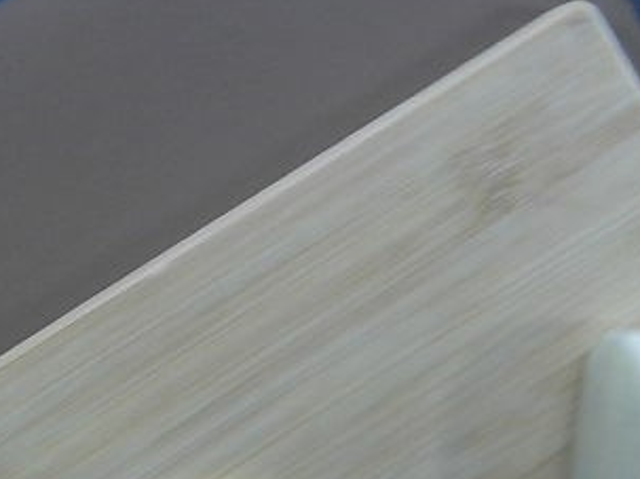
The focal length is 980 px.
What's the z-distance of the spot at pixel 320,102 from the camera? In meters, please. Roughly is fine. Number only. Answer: 0.25
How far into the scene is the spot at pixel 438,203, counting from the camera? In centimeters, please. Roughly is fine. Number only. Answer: 24
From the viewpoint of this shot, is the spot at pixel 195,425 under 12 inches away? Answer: Yes
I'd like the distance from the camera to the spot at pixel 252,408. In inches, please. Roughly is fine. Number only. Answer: 9
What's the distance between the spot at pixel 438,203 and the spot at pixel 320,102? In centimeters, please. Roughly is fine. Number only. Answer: 4
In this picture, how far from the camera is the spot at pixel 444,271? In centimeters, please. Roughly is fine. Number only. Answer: 24
